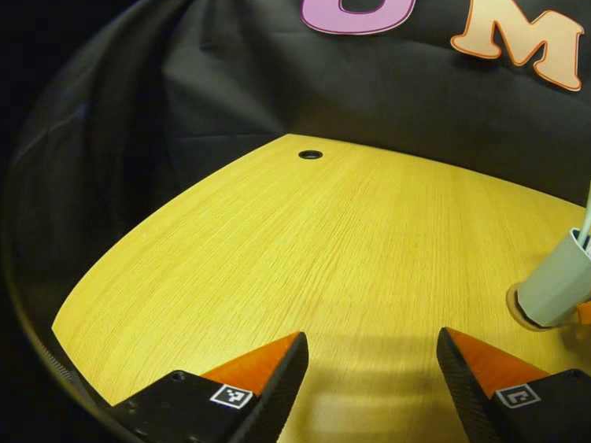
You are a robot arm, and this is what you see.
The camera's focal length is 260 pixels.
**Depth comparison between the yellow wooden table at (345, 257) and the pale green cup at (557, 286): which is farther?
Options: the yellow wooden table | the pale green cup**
the yellow wooden table

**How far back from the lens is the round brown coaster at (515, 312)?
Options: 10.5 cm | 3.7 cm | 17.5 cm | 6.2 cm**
17.5 cm

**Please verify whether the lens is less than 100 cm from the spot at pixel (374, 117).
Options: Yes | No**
Yes

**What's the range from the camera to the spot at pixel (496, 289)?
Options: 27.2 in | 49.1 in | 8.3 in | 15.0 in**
8.3 in

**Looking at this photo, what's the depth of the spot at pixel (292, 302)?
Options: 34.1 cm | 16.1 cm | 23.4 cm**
23.4 cm

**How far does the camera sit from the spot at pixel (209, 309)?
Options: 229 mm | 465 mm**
229 mm

